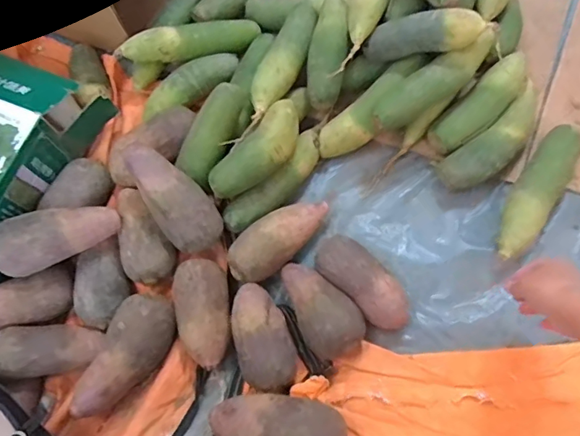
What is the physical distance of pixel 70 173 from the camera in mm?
713

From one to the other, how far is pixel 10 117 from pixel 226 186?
0.981 feet

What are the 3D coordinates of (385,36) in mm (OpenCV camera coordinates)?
(139, -265, 722)

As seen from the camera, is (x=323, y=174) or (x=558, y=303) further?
(x=323, y=174)

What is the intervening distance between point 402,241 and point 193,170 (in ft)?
1.037

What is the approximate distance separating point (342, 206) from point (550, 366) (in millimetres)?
345

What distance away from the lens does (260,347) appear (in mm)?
609

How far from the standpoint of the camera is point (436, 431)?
622 mm

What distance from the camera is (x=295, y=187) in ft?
2.388

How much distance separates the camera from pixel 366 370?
0.648 metres

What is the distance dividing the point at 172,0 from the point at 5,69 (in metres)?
0.283

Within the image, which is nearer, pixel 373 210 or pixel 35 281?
pixel 35 281

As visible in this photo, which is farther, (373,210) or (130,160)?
(373,210)

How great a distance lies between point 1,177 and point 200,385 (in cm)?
36.9

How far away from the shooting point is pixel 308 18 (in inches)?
29.87

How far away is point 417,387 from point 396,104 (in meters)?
0.374

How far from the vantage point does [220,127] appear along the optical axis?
0.696 meters

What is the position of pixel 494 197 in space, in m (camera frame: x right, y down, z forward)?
(0.301, -0.030, 0.728)

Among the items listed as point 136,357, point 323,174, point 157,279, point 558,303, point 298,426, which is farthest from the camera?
point 323,174

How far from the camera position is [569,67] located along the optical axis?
793 mm

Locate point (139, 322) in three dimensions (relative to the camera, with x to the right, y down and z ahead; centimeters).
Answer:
(-18.7, 13.0, 61.3)

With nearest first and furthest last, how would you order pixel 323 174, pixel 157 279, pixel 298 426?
pixel 298 426 < pixel 157 279 < pixel 323 174

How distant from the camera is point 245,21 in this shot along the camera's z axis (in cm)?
80.4
